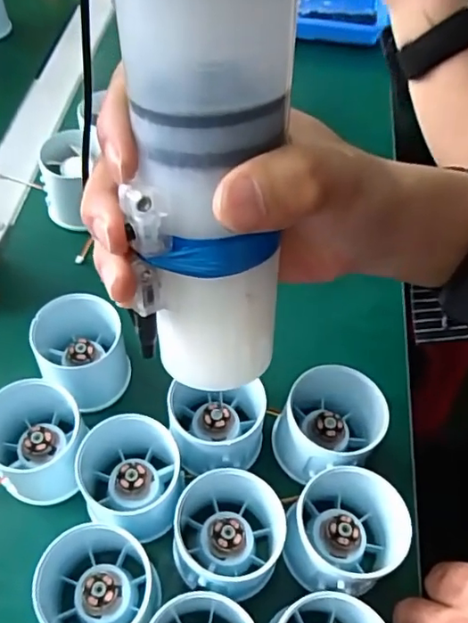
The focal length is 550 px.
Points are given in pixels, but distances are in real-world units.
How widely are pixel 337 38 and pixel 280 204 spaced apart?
48.7cm

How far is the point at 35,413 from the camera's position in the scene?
0.310m

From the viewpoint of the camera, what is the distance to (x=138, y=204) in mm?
184

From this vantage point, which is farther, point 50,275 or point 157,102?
point 50,275

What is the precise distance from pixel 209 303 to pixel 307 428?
129mm

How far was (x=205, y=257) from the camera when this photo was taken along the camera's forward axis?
19.7cm

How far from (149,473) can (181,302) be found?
11.8cm

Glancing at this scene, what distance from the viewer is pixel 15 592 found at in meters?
0.271

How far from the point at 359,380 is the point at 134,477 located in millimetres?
129

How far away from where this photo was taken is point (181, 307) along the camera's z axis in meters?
0.218

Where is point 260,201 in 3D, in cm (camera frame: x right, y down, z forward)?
(0.8, -3.3, 17.1)

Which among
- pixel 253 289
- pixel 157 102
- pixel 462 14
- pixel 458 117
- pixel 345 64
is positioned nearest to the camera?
pixel 157 102

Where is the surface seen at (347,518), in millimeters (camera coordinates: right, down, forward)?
(56, 104, 277)

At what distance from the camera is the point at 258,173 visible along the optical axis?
0.562 feet

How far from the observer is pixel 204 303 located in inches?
8.49

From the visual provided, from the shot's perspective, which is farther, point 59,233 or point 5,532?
point 59,233

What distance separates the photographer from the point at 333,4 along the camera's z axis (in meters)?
0.660

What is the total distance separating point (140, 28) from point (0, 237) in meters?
0.299

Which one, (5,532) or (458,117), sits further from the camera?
(458,117)

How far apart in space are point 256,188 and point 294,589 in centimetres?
20.9

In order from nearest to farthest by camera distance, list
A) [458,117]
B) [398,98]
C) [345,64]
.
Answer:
[458,117] < [398,98] < [345,64]

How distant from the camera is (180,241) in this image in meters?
0.195

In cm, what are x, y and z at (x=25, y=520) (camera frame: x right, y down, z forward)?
(-11.9, 11.8, 29.8)
